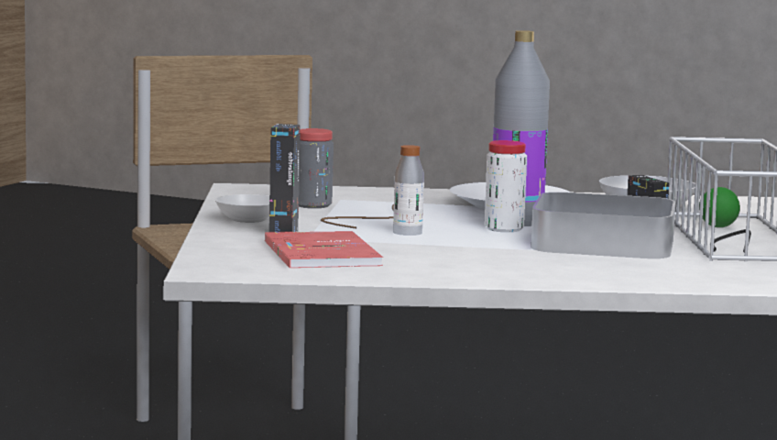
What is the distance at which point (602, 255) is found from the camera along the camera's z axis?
274.6 cm

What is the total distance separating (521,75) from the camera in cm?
292.9

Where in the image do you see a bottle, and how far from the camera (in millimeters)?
(409,192), 2850 millimeters

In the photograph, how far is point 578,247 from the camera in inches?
108.28

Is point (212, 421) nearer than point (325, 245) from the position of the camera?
No

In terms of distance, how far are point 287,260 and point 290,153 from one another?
246 millimetres

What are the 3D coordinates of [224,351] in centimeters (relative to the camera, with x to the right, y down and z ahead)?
(-44.0, 35.4, 494.1)

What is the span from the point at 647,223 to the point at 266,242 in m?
0.57

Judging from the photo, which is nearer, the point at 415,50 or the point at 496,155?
the point at 496,155

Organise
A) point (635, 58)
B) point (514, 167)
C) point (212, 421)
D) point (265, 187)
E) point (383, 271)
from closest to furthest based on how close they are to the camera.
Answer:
1. point (383, 271)
2. point (514, 167)
3. point (265, 187)
4. point (212, 421)
5. point (635, 58)

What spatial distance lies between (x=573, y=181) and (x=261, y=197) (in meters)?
3.73

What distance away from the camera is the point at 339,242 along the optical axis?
272.3 centimetres

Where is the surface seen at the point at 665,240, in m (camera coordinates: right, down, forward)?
(0.413, 0.031, 2.737)

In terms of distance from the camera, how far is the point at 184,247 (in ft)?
8.94

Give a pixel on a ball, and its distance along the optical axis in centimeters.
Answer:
(723, 208), 297.0 centimeters

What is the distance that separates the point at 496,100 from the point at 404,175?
0.23 meters

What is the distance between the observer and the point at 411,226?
2860mm

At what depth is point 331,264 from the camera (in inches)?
102.82

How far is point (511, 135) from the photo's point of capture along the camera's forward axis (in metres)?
2.94
